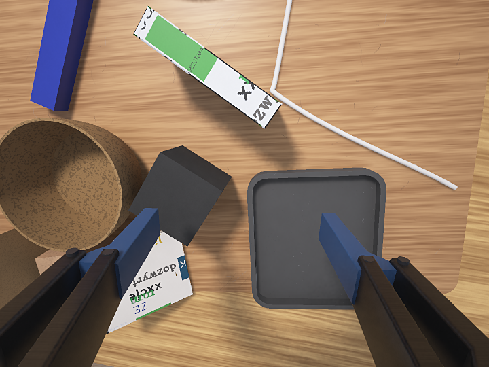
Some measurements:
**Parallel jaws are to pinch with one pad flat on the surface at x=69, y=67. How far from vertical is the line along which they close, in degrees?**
90 deg.

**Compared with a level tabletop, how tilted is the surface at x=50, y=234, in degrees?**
87 deg.

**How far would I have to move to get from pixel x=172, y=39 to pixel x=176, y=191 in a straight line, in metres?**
0.10 metres.

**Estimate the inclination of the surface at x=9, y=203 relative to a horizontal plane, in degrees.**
89 deg.

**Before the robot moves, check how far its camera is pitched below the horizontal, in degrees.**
76 deg.

